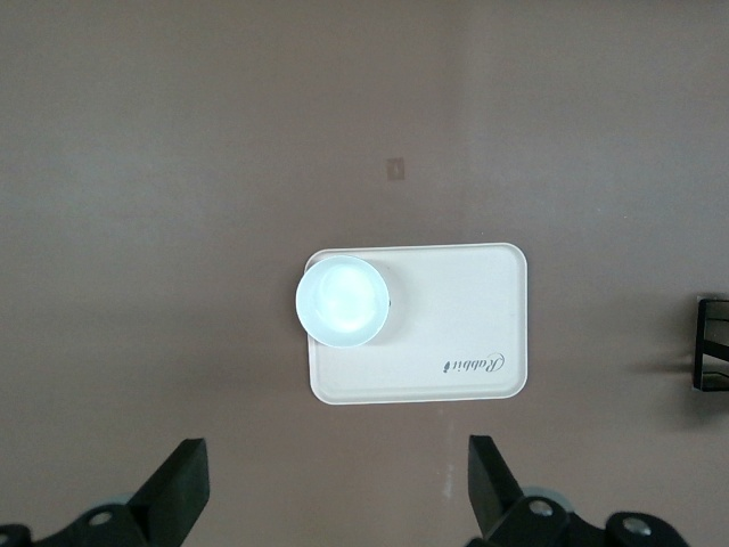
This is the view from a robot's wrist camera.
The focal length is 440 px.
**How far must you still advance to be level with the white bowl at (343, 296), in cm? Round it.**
44

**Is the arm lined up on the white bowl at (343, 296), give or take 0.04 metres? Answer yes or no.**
yes

